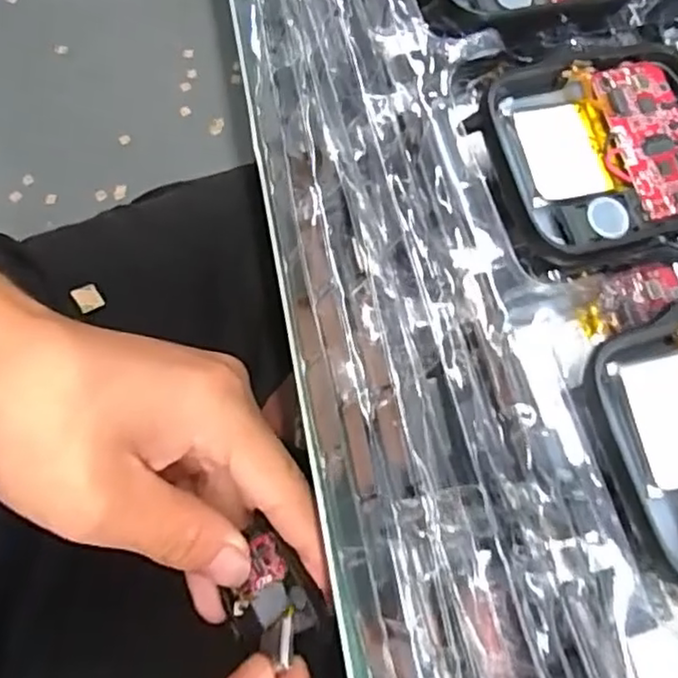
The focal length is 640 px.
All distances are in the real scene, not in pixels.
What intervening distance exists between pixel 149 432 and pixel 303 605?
0.082m

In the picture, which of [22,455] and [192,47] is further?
[192,47]

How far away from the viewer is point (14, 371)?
9.01 inches

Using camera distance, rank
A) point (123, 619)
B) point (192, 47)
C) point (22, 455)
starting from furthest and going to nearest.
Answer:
point (192, 47) → point (123, 619) → point (22, 455)

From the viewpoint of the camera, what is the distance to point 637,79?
0.359 feet

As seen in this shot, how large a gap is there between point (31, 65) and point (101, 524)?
3.378 feet

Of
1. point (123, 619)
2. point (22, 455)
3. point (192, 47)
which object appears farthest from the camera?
point (192, 47)

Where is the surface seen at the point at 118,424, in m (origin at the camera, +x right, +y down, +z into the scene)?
(-0.069, 0.023, 0.225)

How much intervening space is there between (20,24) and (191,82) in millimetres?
305

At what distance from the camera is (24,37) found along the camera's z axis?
101.2cm

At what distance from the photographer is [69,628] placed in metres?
0.383

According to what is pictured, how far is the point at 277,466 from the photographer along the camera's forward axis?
236 mm

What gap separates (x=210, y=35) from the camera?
0.989 metres

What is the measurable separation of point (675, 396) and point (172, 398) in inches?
6.41

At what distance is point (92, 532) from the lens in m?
0.230

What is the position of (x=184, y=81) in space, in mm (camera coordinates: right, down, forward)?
(-247, -419, 985)

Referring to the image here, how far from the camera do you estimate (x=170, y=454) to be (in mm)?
233

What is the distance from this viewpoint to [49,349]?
23.5 cm

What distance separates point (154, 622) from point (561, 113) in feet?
1.182

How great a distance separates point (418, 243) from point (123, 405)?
0.125m

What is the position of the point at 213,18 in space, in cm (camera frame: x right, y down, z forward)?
(-20.8, -53.1, 98.6)

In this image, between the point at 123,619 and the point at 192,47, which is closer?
the point at 123,619
